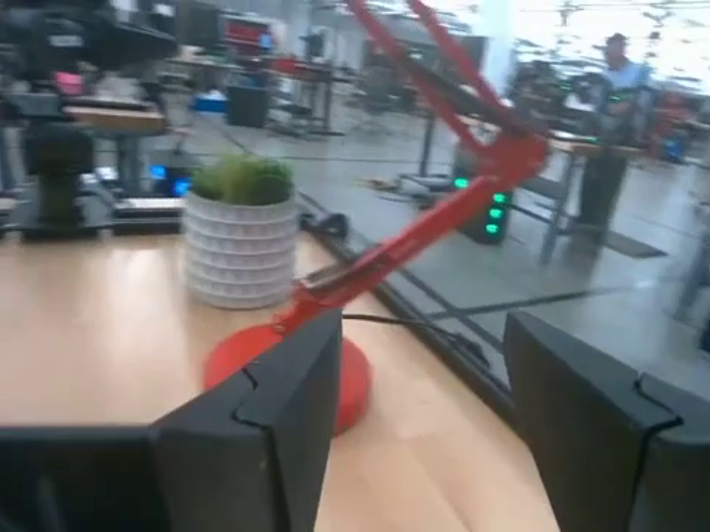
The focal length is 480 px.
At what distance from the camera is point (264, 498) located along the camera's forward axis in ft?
0.204

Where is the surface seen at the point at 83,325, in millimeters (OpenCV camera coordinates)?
(-274, 61, 495)

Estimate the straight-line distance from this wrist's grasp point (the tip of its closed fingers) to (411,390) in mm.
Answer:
363

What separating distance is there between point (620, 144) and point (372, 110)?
8.175ft

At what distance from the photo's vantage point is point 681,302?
9.358 ft

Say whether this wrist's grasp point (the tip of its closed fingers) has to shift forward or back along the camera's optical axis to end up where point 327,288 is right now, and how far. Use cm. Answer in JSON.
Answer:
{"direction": "forward", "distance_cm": 29.4}

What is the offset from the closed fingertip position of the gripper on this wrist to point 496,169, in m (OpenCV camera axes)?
(0.098, -0.096, 0.273)

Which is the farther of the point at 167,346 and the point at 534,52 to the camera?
the point at 534,52

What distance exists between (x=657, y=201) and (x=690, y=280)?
1.375 m

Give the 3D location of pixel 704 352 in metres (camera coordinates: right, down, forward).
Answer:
(1.867, 0.462, 2.447)

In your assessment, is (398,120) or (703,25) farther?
(398,120)

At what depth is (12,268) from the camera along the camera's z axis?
587mm

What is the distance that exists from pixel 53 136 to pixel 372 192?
3.785 m

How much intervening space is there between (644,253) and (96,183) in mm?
3991

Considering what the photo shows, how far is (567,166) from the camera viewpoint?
338.1 centimetres

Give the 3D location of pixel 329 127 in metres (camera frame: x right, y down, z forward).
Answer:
(-0.262, -1.417, 4.913)

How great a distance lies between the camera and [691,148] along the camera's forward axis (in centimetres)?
363.0

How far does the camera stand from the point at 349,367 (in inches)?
16.90

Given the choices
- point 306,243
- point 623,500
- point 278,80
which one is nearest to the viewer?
point 623,500

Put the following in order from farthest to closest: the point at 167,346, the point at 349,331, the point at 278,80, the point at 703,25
the point at 278,80, the point at 703,25, the point at 349,331, the point at 167,346

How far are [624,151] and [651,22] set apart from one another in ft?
3.356

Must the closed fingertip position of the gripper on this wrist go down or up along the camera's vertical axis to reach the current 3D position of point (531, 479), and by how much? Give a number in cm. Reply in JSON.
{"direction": "down", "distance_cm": 14.9}

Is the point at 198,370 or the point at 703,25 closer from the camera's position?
the point at 198,370

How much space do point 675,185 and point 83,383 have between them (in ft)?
14.991

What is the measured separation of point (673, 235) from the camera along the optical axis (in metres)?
3.809

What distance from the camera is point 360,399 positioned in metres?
0.402

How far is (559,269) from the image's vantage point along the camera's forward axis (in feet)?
10.908
